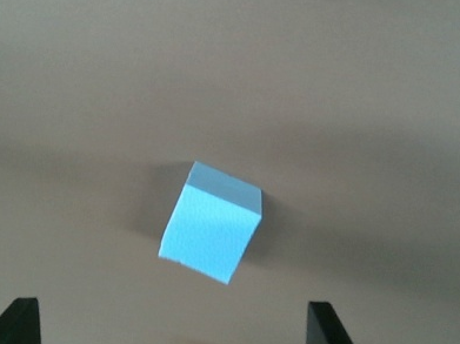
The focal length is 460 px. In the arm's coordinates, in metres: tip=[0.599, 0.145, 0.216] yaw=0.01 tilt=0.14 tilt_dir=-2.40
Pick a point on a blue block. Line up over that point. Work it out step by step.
Blue block: at (217, 215)
Spot straight below the gripper: (219, 162)
Offset right in the image ≈ 0.003 m
Offset up in the image ≈ -0.024 m
Image right, in the arm's axes = (cos(yaw), sin(yaw)) = (cos(0.01), sin(0.01)) = (1.000, 0.010)
Image up, in the arm's axes = (-sin(yaw), cos(yaw)) = (-0.010, 1.000)
Move = offset right × image right + offset up × image up = 0.003 × (1.000, 0.010) + (-0.024) × (-0.010, 1.000) = (0.003, -0.024) m
Goal = tip + move = (0.599, 0.145) + (0.003, -0.024) = (0.602, 0.121) m
Distance to move = √(0.003² + (-0.024)²) = 0.024 m
Already lined up (within 0.02 m)? 0.024 ≥ 0.02, so no
